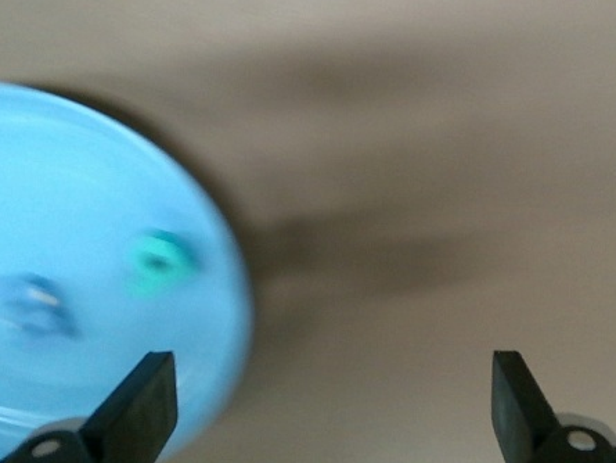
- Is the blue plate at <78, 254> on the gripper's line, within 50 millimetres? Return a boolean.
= False
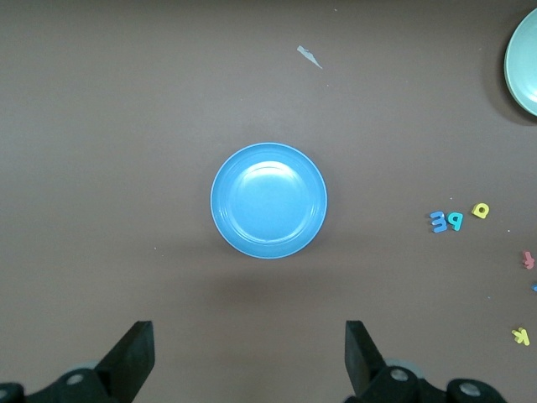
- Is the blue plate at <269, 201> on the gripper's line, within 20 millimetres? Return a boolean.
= False
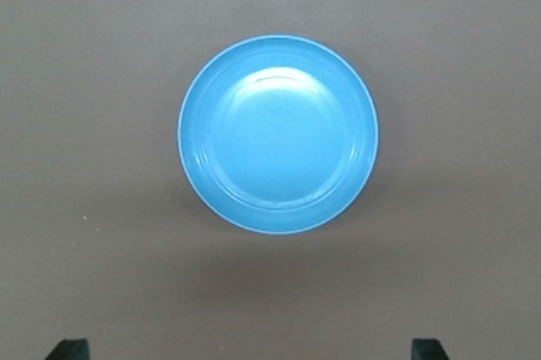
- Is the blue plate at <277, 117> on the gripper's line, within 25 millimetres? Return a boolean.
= False
